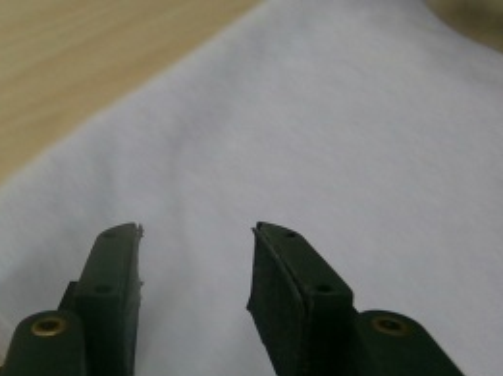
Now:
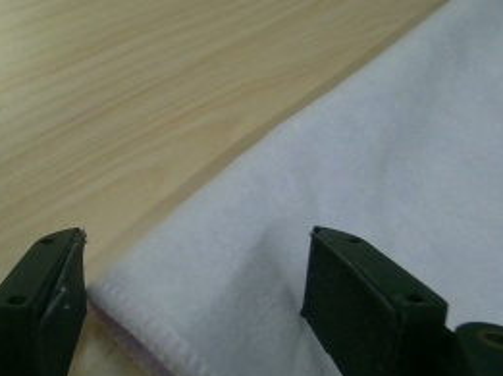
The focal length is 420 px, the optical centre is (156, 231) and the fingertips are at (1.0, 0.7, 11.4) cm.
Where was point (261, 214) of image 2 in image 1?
[58, 191]
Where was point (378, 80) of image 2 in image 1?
[176, 76]
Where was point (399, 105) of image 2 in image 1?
[195, 96]
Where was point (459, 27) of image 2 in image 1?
[258, 29]
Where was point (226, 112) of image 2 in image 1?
[51, 110]
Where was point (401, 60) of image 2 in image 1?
[199, 60]
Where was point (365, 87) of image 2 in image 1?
[163, 83]
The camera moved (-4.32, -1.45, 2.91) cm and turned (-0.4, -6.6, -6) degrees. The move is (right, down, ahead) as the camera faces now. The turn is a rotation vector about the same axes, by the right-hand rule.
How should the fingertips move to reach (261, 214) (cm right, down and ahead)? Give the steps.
In image 1: (58, 191)
Lens distortion: small
Corrected for the turn = (58, 191) rotated by (0.4, 6.6, 6) degrees = (112, 181)
Disparity in x = 112 - 261 = -149 px
Pixels from centre = 112 - 156 = -44 px
Depth = (focal length × move right - pixels from centre × move ahead) / disparity = (420 × (-4.32) - (-44) × 2.91) / (-149) = (-1814.4 - (-128.04)) / (-149) = -1686.36 / (-149) = 11.3 cm
Right of the camera = (x - centre x) × depth / focal length = (261 - 156) × 11.3 / 420 = 2.8 cm
Down from the camera = (y - centre y) × depth / focal length = (214 - 231) × 11.3 / 420 = -0.5 cm
From the fingertips = (right, down, depth) - fingertips = (2.8, -0.5, 11.3) - (1.0, 0.7, 11.4) = (1.8, -1.2, -0.1) cm
Between the fingers? maybe
